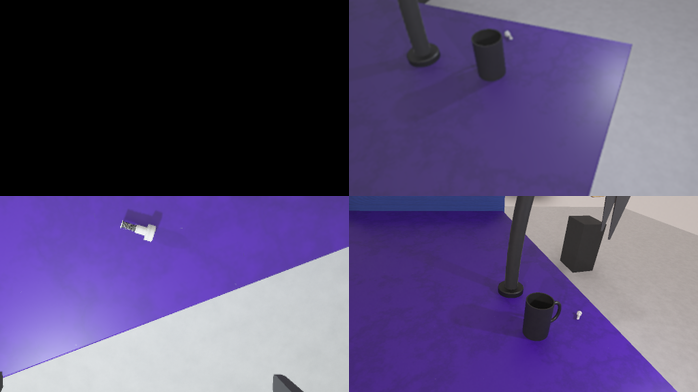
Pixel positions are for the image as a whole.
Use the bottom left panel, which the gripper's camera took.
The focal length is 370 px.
The along-axis distance from the fingertips to the bolt works out to 0.253 m.
Viewed through the wrist-mounted camera, the bolt is displaced vertically from the gripper's boresight by 0.007 m up.
